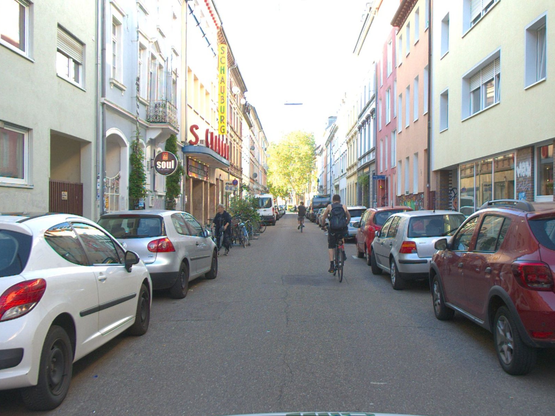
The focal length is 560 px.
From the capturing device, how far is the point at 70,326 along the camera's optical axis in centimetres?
479

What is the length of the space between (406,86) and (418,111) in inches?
111

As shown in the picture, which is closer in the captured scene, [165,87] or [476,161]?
[476,161]

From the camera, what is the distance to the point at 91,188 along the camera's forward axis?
666 inches

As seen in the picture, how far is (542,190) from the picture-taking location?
1365cm

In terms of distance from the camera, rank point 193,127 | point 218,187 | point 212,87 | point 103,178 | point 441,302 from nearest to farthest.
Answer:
point 441,302
point 103,178
point 193,127
point 212,87
point 218,187

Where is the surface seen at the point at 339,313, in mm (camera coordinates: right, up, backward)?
(909, -1478, -8228)

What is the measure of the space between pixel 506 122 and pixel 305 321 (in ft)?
33.2

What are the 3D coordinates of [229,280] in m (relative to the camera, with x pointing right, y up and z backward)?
(-1.03, -1.47, -11.99)

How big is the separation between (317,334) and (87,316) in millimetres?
2796

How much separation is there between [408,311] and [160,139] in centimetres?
1802

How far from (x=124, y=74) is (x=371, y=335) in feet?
52.0

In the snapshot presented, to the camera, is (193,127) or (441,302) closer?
(441,302)

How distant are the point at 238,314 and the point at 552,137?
844cm

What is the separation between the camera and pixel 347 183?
61.1 metres

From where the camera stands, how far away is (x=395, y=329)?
707 cm

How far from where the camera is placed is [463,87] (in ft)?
61.8

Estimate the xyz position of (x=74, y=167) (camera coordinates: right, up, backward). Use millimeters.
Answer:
(-6124, 1158, -17178)

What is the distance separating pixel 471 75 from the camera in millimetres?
18361

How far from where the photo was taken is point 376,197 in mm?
38974

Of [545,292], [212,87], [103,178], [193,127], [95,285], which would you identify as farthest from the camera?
[212,87]

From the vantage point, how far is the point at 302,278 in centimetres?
1211

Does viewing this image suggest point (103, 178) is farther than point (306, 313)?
Yes
